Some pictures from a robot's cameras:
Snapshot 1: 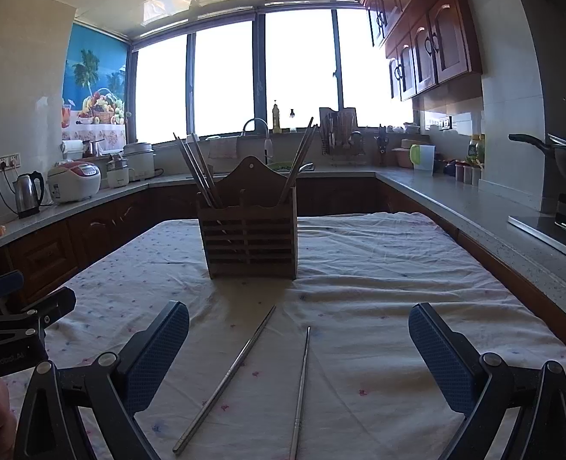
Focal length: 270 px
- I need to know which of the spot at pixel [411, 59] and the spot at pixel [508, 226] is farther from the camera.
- I think the spot at pixel [411, 59].
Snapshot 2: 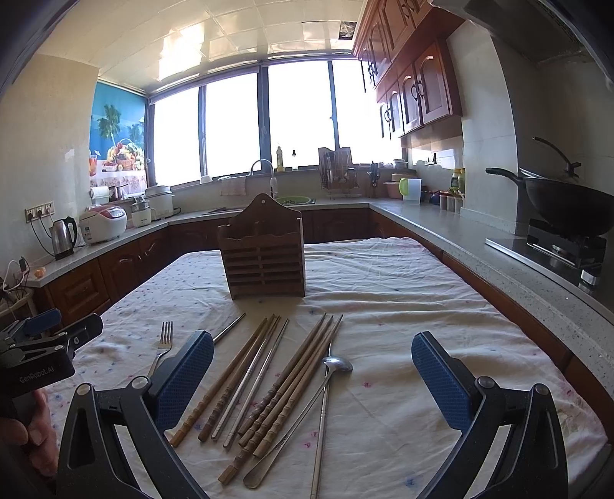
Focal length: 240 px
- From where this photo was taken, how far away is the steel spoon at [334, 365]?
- Depth: 0.241 metres.
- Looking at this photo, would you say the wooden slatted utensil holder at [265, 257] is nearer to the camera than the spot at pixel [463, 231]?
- Yes
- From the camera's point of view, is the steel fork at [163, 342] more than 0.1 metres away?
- Yes
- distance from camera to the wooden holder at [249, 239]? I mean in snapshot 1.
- Its depth is about 0.387 metres.
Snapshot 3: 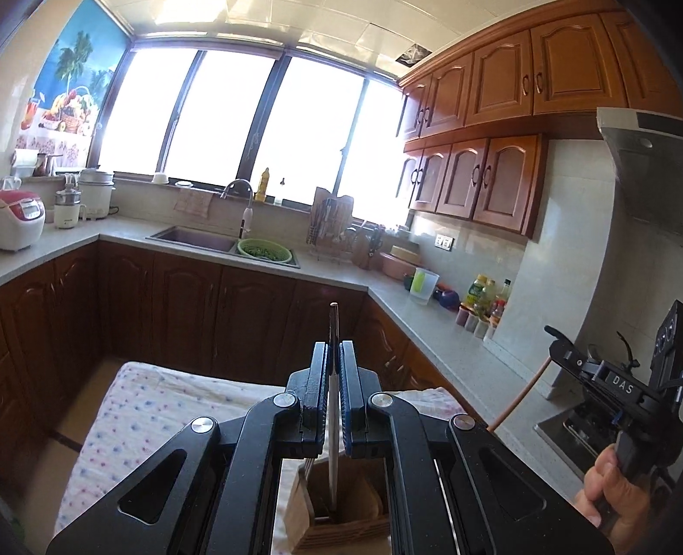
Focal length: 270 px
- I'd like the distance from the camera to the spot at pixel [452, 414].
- About 0.553 metres.
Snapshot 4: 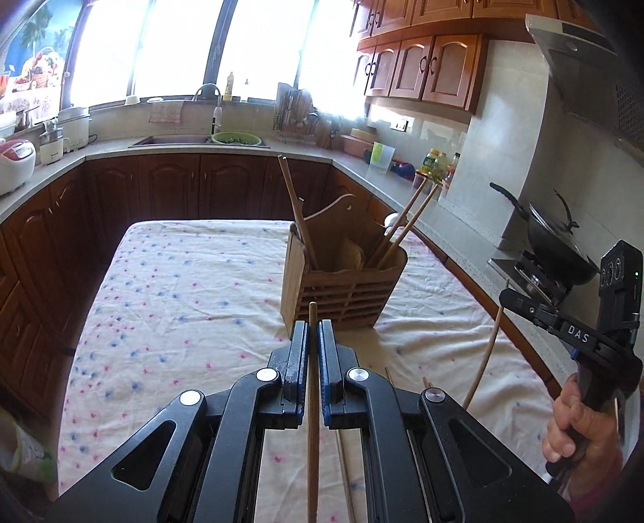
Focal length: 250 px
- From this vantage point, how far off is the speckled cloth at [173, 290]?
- Roughly 0.348 metres from the viewpoint.
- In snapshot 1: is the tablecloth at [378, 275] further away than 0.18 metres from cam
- Yes
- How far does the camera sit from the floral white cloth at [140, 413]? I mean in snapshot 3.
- I'd estimate 0.305 metres.
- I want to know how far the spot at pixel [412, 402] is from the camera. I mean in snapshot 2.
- 0.183 metres, roughly.
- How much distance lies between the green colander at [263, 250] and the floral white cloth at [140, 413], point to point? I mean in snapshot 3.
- Just about 1.133 metres.
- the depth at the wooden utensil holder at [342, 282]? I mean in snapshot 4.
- Approximately 0.291 metres.
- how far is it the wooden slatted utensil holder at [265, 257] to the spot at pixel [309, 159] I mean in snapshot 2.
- Estimated: 1.853 metres.
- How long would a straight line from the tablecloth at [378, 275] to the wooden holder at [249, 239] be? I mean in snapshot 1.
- I get 0.202 metres.
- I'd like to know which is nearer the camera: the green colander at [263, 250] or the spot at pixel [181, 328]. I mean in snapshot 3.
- The spot at pixel [181, 328] is nearer the lens.
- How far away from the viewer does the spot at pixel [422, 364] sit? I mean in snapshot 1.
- The spot at pixel [422, 364] sits about 0.200 metres away.
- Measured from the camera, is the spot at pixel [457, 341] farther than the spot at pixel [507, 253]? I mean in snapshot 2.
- No
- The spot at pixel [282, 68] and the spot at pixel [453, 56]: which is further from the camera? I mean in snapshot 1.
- It would be the spot at pixel [282, 68].
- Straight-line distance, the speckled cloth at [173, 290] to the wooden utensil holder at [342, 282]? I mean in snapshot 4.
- Approximately 0.260 metres.
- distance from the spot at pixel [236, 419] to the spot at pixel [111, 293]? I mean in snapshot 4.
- About 0.387 metres, straight-line.
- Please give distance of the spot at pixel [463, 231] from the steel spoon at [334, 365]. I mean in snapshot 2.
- Roughly 0.597 metres.
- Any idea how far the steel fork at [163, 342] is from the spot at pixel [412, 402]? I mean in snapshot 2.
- ~0.335 metres
